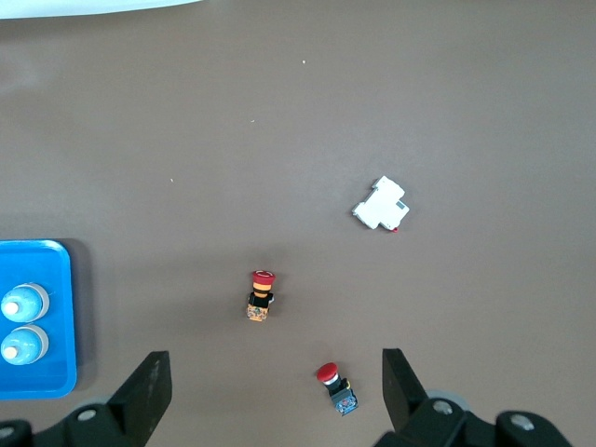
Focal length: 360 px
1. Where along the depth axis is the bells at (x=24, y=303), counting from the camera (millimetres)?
approximately 575 millimetres
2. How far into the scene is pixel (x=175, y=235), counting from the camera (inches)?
approximately 23.8 inches
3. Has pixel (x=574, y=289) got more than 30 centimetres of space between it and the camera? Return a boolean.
true
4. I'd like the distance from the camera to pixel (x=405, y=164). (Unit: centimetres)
approximately 59.5 centimetres
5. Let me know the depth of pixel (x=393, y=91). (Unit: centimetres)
approximately 58.9 centimetres
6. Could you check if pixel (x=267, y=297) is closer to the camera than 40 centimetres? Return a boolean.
false
